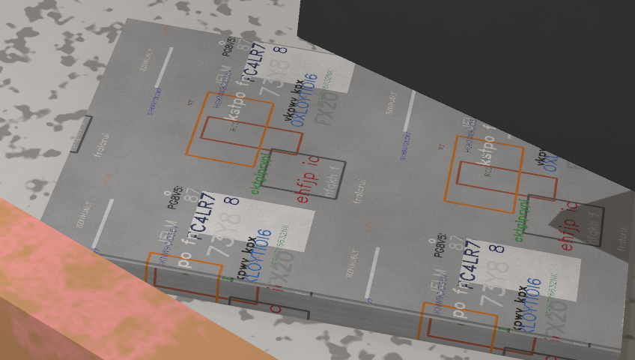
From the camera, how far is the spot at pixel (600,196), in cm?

77.5

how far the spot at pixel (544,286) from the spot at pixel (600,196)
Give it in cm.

5.7

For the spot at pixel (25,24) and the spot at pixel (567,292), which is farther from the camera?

spot at pixel (25,24)

